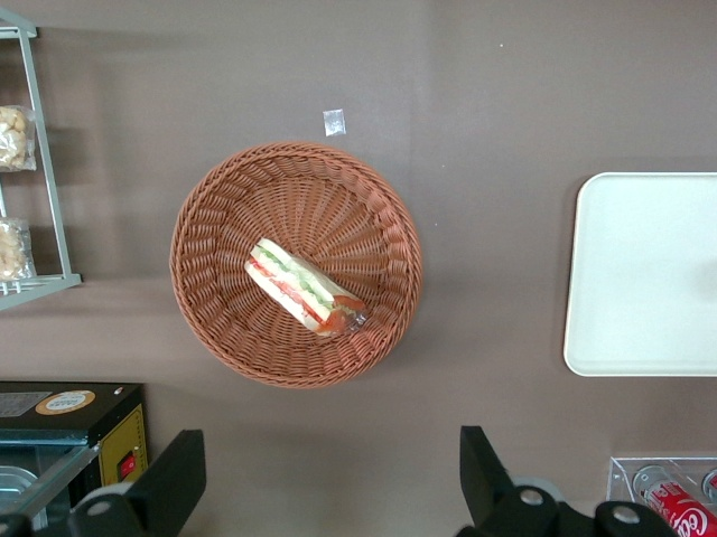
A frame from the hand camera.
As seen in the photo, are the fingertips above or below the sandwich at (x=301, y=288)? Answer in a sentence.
The fingertips appear below the sandwich at (x=301, y=288) in the photo.
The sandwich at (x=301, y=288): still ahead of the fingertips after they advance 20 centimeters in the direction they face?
yes
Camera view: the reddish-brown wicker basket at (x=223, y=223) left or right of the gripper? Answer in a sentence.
Relative to the gripper, the reddish-brown wicker basket at (x=223, y=223) is on the left.
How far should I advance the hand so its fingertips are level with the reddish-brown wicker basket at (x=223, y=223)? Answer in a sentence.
Ignoring sideways offset, the reddish-brown wicker basket at (x=223, y=223) is ahead of the fingertips along the tool axis by 39.2 centimeters.
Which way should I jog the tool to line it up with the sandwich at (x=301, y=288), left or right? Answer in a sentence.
To center on the sandwich at (x=301, y=288), the arm must translate left.
